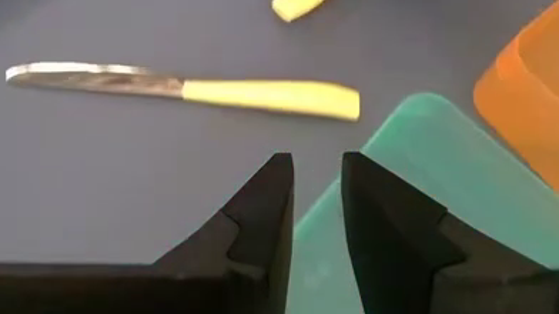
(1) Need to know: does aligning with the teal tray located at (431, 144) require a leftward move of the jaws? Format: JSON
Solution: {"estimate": false}
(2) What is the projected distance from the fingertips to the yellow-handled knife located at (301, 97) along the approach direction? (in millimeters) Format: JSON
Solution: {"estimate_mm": 167}
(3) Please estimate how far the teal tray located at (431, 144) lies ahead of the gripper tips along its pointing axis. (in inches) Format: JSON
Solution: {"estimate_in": 5.4}
